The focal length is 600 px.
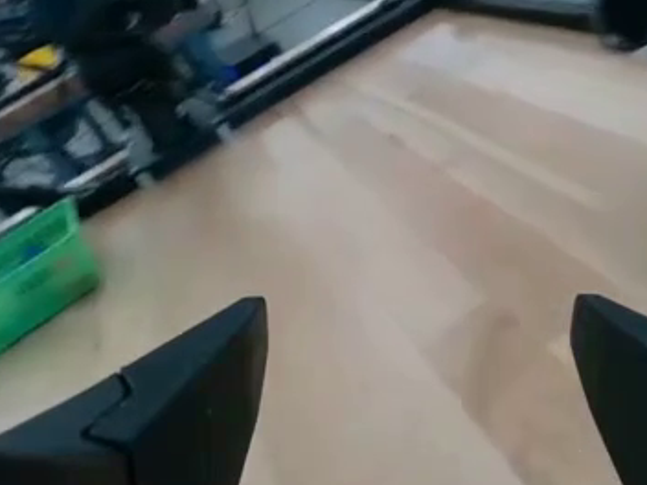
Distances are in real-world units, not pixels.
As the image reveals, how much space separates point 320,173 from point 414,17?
329 millimetres

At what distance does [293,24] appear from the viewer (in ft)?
11.93

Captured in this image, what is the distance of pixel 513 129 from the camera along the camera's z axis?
0.43m

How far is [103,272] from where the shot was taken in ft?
1.89

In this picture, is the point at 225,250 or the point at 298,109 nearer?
the point at 225,250

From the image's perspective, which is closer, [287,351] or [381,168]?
[287,351]

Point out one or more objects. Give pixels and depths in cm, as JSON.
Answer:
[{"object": "green bin", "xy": [8, 291], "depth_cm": 52.2}]

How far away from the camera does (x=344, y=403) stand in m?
0.31

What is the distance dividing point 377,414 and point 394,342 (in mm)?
45

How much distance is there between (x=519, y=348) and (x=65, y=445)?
0.25m

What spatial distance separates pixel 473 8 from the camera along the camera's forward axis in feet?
2.15

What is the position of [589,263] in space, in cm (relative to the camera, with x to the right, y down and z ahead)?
(13.8, 1.1, 29.9)

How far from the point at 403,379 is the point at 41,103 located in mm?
1836

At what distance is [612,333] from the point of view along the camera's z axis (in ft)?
0.29

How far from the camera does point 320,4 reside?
147.06 inches

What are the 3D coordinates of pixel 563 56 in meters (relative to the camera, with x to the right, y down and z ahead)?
(0.203, -0.158, 0.485)

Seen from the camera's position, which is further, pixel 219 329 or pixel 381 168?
pixel 381 168

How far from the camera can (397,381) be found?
302mm
